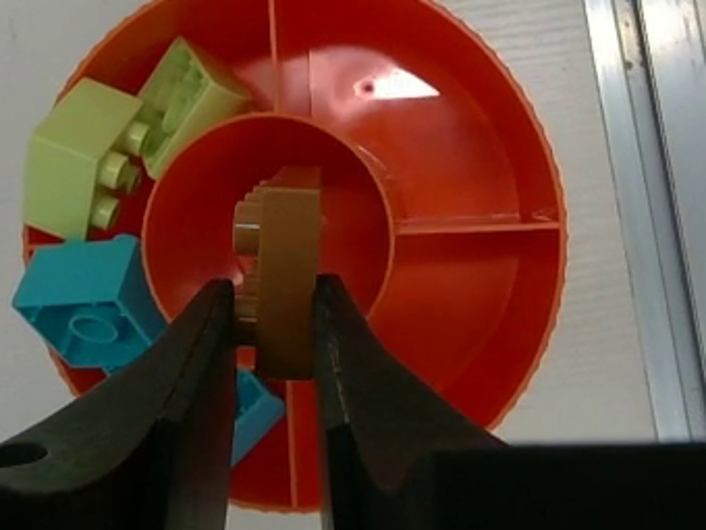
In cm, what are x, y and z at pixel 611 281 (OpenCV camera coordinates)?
(9.4, 0.6, 30.8)

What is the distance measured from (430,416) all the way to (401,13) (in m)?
0.171

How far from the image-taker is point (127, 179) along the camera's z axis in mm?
221

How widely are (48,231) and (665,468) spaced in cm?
21.0

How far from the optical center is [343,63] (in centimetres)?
27.8

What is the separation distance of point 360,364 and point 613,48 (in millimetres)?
248

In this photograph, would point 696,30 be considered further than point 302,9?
Yes

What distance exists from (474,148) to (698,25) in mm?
108

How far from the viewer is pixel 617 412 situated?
1.021 feet

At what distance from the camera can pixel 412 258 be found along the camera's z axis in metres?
0.278

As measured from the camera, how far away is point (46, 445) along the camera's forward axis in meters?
0.077

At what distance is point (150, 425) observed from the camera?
84 millimetres

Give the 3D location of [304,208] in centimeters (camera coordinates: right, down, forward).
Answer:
(-0.8, -1.0, 13.9)

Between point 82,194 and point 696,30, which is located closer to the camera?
point 82,194

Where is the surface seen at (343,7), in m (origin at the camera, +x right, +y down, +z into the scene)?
(-0.003, -0.076, 0.237)

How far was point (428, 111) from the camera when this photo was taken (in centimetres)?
28.2

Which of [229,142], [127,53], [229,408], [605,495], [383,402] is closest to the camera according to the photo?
[605,495]

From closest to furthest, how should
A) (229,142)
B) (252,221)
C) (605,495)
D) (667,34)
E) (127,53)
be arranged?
1. (605,495)
2. (252,221)
3. (229,142)
4. (127,53)
5. (667,34)

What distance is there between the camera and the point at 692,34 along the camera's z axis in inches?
12.22

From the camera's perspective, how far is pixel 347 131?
11.23 inches

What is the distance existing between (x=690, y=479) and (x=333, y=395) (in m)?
0.063

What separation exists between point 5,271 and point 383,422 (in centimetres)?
28.3

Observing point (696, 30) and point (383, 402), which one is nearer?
point (383, 402)
